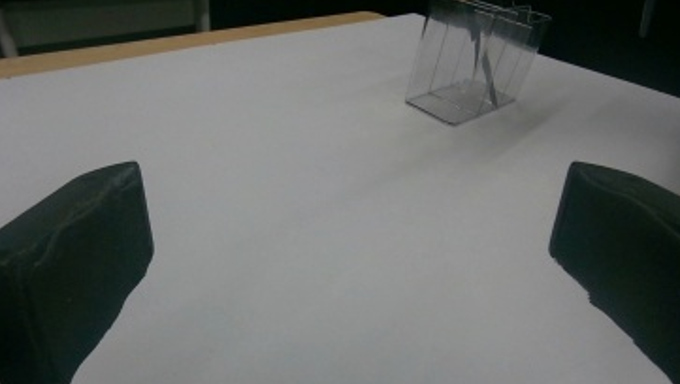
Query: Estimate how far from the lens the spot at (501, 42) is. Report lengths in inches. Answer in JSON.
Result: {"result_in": 13.8}
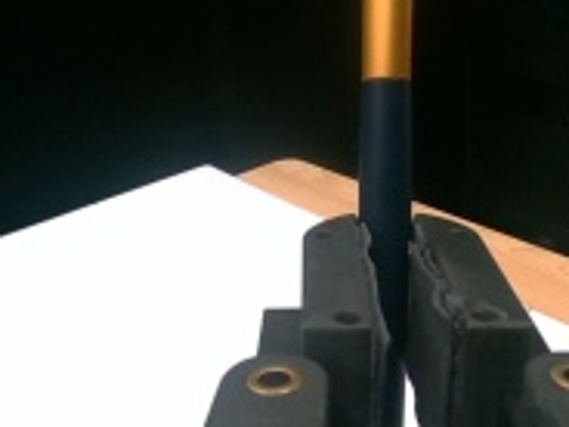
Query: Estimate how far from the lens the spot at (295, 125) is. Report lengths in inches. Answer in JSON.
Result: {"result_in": 59.5}
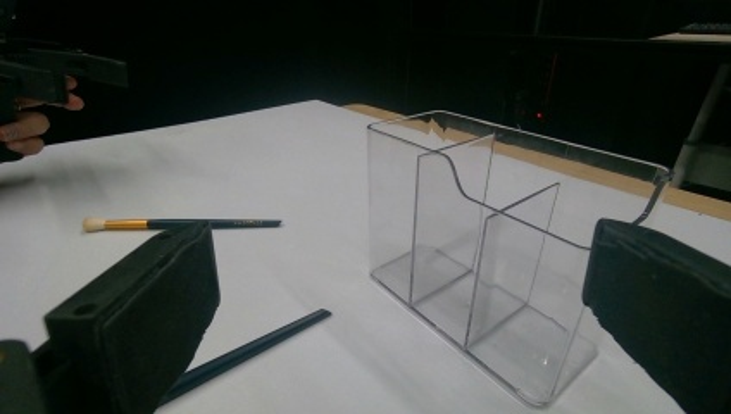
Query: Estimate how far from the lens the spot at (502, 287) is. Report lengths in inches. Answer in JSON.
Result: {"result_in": 6.2}
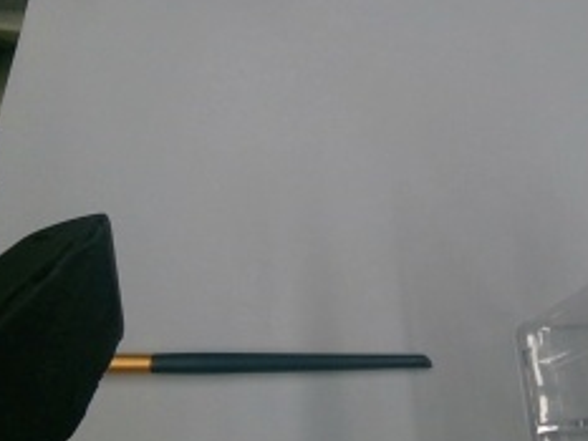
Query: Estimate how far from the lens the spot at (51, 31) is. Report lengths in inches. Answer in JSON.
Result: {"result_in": 11.1}
